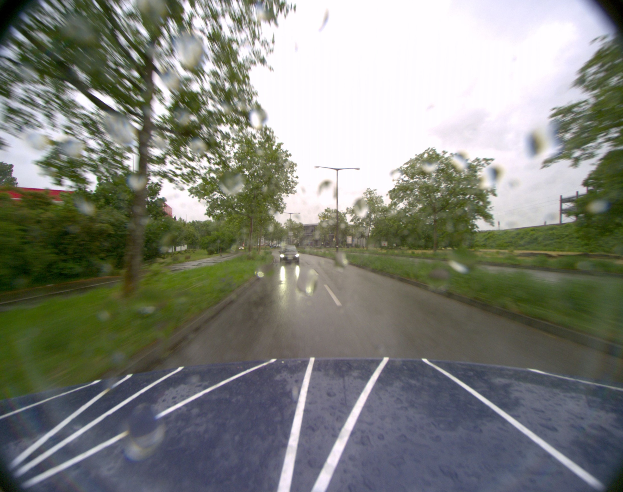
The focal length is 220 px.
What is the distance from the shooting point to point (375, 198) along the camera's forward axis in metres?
37.6

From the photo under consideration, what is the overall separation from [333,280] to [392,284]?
266 centimetres

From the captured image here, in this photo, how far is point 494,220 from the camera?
62.7ft

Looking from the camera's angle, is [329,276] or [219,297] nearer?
[219,297]

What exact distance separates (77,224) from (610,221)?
4036 cm

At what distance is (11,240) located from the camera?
301 inches

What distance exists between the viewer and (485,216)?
64.1 feet

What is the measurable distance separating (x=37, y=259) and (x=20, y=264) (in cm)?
46

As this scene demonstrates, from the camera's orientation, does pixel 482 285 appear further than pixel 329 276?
No

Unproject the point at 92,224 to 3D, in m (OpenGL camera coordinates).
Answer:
(-10.47, 1.12, -10.38)

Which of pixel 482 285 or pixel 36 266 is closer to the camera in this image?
pixel 482 285

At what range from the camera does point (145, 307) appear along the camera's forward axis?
4.15m

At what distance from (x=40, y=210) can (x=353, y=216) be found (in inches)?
1320

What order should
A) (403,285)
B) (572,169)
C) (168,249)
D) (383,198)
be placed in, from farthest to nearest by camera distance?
1. (383,198)
2. (168,249)
3. (572,169)
4. (403,285)

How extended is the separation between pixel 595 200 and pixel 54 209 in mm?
43293

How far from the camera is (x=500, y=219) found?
2492 inches

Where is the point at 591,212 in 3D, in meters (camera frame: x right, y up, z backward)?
(27.78, 3.64, -21.82)

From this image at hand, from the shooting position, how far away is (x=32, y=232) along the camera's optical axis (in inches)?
340

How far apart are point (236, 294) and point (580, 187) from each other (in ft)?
123

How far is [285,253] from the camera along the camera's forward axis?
20262 millimetres

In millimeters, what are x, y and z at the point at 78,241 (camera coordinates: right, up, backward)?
(-10509, 333, -9805)

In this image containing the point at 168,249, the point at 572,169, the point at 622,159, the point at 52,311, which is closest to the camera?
the point at 52,311

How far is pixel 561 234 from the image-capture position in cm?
4030
